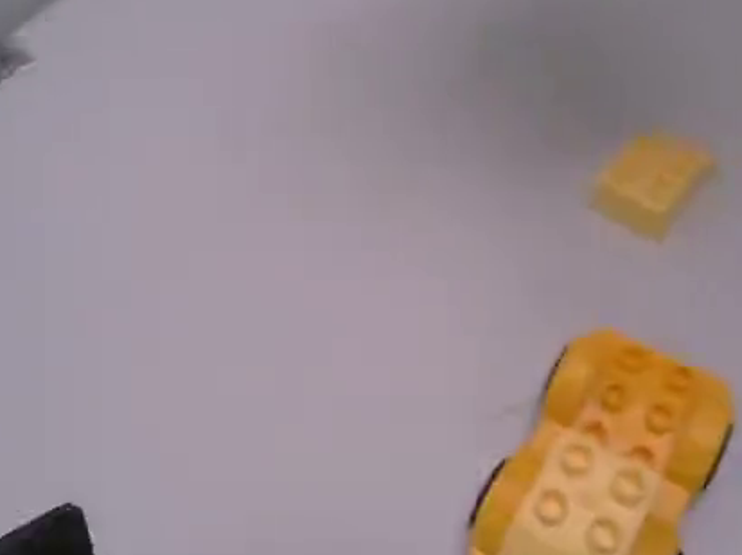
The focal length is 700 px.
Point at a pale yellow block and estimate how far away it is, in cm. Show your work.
Position in the image: (647, 182)
Edge pixels: (619, 221), (679, 139)
Size in the image = √((679 − 619)² + (221 − 139)²) = 102 px
Real size ≈ 4.3 cm
Distance from the camera = focal length × real size / size in the image = 700 × 4.3 / 102 = 29.5 cm
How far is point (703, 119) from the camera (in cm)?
32.5
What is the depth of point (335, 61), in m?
0.375
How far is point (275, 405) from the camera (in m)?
0.270
